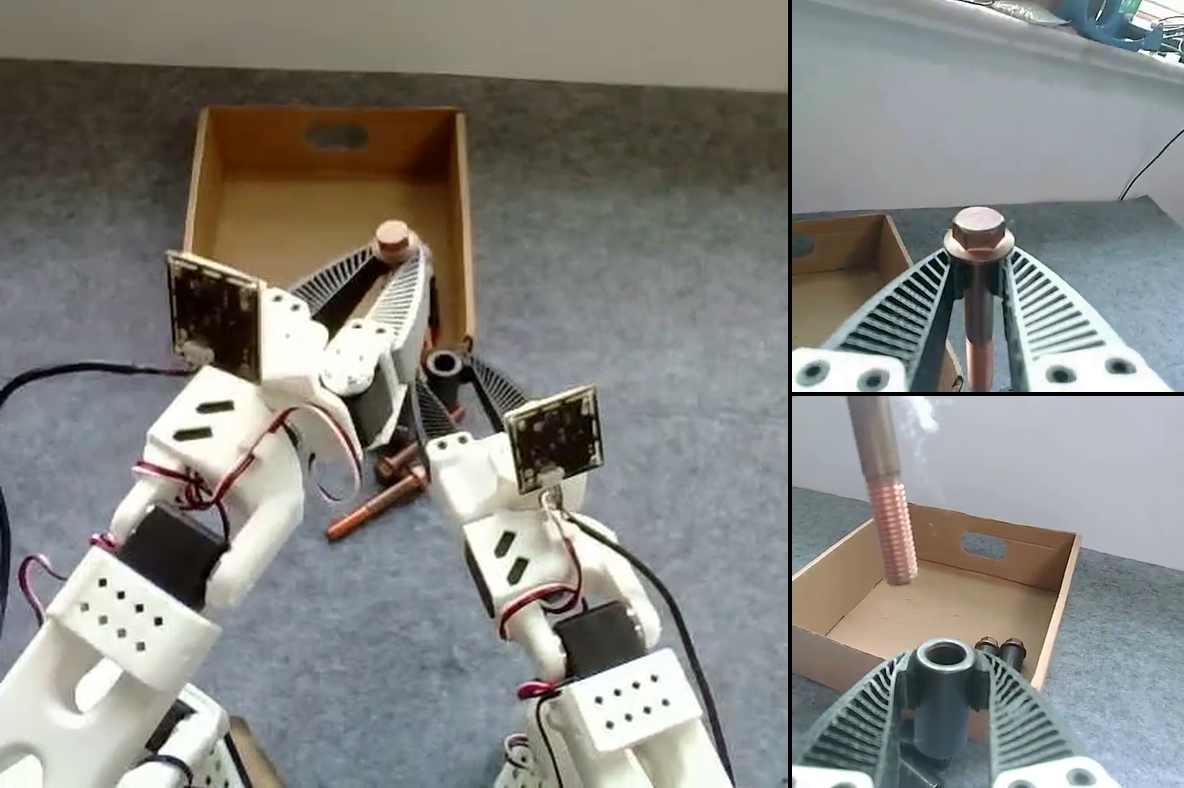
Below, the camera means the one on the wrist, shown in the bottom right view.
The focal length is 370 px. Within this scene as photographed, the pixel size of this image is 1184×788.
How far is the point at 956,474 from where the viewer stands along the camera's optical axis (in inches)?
17.99

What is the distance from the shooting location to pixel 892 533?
0.093 metres

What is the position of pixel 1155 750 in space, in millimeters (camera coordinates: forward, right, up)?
(245, 108, -102)

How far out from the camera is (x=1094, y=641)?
324mm

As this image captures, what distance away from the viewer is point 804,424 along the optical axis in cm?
49.7

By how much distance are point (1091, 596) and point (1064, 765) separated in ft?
1.029

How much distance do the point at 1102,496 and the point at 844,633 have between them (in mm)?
299

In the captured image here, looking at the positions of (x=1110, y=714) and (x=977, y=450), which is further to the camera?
(x=977, y=450)

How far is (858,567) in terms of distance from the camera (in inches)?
13.25

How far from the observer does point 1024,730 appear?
0.088m

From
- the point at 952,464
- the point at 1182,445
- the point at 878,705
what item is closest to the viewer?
the point at 878,705

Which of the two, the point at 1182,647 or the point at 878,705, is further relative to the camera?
the point at 1182,647

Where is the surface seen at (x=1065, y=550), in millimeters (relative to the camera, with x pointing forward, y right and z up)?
(349, 73, 39)

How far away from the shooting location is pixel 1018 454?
0.416 meters

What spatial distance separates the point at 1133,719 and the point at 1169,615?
0.440 ft

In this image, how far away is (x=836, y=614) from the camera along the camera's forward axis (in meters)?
0.322

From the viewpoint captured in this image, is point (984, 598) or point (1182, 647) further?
point (984, 598)

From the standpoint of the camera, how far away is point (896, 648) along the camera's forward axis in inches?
12.02

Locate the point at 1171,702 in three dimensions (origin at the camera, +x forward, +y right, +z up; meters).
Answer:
(0.277, 0.133, -0.080)

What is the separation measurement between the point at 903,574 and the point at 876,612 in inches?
10.15

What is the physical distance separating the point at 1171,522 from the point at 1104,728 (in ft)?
0.805

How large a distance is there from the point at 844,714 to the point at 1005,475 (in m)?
0.387

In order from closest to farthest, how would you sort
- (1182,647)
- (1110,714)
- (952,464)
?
(1110,714) < (1182,647) < (952,464)
